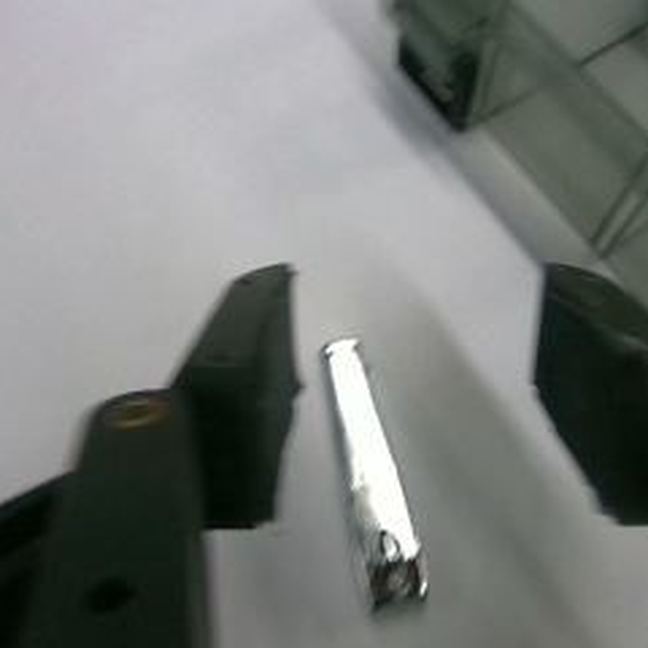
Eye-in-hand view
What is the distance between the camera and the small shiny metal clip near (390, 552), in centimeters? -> About 12.0 cm
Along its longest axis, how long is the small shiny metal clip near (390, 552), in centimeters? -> About 5.7 cm
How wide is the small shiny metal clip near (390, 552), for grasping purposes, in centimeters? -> About 1.1 cm
